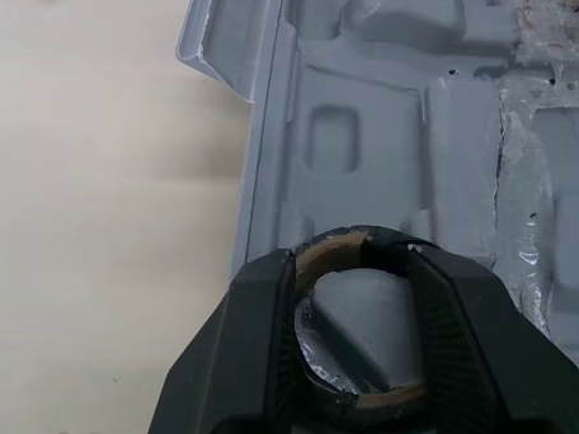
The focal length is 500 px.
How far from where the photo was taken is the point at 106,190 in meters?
0.138

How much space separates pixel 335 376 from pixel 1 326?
0.267ft

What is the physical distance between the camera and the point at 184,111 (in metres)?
0.151

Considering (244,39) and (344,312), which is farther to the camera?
(244,39)

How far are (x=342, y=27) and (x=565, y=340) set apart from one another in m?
0.106

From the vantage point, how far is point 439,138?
122mm

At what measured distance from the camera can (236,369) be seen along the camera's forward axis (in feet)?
0.213

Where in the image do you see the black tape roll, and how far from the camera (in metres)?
[358,402], 0.091 metres

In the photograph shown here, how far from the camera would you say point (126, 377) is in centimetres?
11.4

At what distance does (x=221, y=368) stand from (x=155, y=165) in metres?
0.088

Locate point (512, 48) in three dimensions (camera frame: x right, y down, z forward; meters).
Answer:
(0.066, -0.050, 0.144)

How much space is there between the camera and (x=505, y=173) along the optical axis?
127 mm

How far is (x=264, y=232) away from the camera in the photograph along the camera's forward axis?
11.4 cm

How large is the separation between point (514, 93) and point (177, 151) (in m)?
0.098

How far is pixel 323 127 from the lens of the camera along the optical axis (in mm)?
135

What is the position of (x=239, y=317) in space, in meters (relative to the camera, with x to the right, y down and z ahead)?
(-0.007, 0.015, 0.073)

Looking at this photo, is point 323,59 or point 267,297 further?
point 323,59

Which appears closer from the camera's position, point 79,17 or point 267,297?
point 267,297
